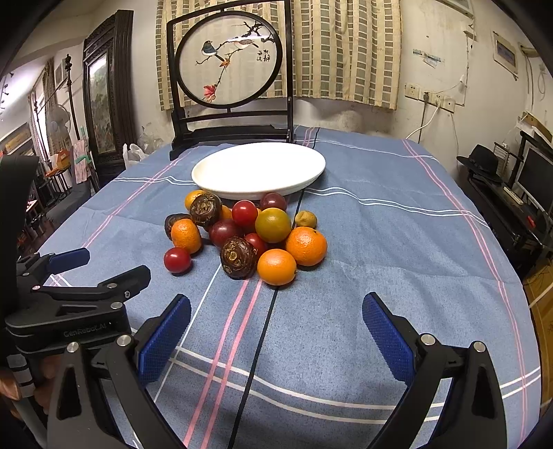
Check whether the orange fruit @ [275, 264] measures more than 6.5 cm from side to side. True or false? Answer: False
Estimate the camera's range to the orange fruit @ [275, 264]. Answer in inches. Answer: 8.0
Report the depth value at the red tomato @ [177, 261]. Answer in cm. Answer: 21.7
